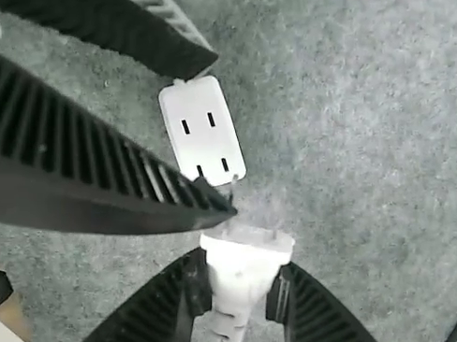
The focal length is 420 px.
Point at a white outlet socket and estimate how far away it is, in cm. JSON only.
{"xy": [202, 131], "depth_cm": 19.3}
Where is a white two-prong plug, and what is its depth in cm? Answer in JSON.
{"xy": [236, 279], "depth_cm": 11.3}
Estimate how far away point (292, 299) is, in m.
0.106
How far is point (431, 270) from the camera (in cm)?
26.2
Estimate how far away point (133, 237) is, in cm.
23.1
